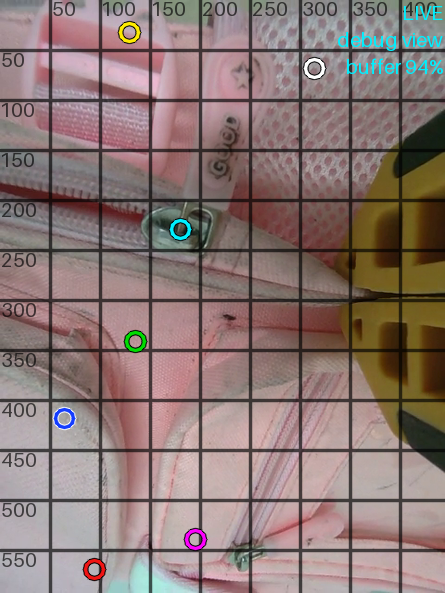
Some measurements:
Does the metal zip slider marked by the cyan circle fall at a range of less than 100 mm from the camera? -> Yes
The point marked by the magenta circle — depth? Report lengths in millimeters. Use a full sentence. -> The distance between the lens and the point marked by the magenta circle is 139 mm.
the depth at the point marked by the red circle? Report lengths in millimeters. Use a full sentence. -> The camera sees the point marked by the red circle at a depth of 152 mm.
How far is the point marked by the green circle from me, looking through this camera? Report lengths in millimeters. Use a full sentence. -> The point marked by the green circle appears at a camera distance of 104 mm.
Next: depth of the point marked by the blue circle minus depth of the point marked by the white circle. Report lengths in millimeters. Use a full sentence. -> Behind the point marked by the white circle, at a greater camera distance, sits the point marked by the blue circle, by 24 mm.
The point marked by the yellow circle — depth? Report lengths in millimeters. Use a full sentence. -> The depth of the point marked by the yellow circle is 73 mm.
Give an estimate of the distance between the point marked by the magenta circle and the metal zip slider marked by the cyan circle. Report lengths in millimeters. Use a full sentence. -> From the point marked by the magenta circle to the metal zip slider marked by the cyan circle it is 125 mm.
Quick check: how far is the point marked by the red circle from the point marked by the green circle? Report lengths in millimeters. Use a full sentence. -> Measured point to point, the point marked by the red circle and the point marked by the green circle are 118 mm apart.
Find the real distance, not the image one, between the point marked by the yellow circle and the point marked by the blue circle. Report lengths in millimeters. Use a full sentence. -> The distance from the point marked by the yellow circle to the point marked by the blue circle is 95 mm.
